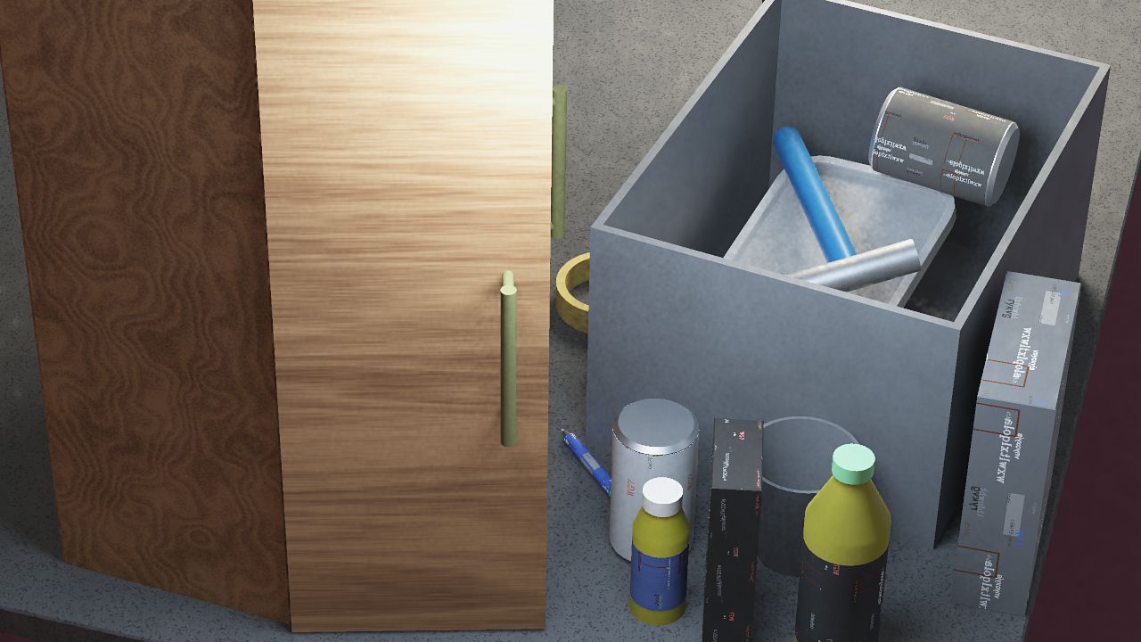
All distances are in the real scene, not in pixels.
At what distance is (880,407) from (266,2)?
0.63 m

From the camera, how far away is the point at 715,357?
7.406 ft

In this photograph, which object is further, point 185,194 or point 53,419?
point 53,419

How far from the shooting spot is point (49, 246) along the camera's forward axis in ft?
6.73

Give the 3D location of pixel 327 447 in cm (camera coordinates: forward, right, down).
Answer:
(207.7, -17.5, 9.1)

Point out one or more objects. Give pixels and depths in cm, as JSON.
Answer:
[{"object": "box", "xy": [733, 530], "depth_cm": 209.6}, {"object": "bottle", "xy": [843, 555], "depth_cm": 208.8}]

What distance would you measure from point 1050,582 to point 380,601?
4.712 feet

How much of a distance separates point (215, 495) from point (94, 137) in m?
0.31

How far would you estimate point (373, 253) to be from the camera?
1972 millimetres

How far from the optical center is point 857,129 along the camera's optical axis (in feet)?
8.43

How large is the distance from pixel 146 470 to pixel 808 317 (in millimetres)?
511

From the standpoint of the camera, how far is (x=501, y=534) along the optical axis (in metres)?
2.13

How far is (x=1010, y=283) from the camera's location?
7.249 feet

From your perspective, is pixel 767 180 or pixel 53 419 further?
pixel 767 180

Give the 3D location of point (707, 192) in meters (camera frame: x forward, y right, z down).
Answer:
(2.472, 0.117, -0.110)

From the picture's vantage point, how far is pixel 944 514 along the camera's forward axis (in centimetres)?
228.0

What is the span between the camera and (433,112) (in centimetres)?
190.3

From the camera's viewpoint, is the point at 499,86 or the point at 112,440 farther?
the point at 112,440
